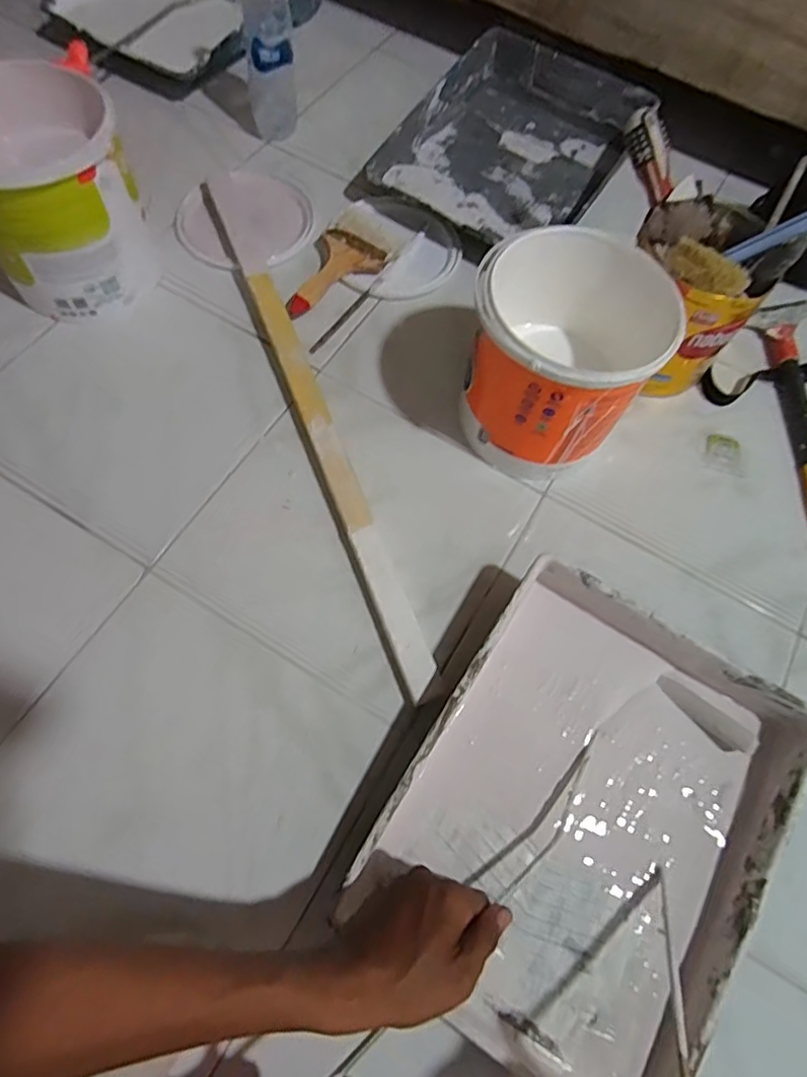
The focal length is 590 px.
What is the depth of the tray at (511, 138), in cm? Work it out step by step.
Edges: (565, 53), (452, 224)
Real size parallel to the image plane ≈ 29.4 cm
Size in pixels = √((565 - 452)² + (224 - 53)²) = 205 px
Depth = focal length · real size / size in pixels = 590 · 29.4 / 205 = 84.6 cm
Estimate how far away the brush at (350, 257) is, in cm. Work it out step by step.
Edges: (389, 219), (291, 319)
Real size parallel to the image plane ≈ 18.0 cm
Size in pixels = √((389 - 291)² + (319 - 219)²) = 140 px
Depth = focal length · real size / size in pixels = 590 · 18.0 / 140 = 75.9 cm
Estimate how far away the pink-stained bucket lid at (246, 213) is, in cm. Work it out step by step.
Edges: (174, 219), (314, 220)
Real size parallel to the image plane ≈ 19.1 cm
Size in pixels = √((314 - 174)² + (220 - 219)²) = 140 px
Depth = focal length · real size / size in pixels = 590 · 19.1 / 140 = 80.5 cm
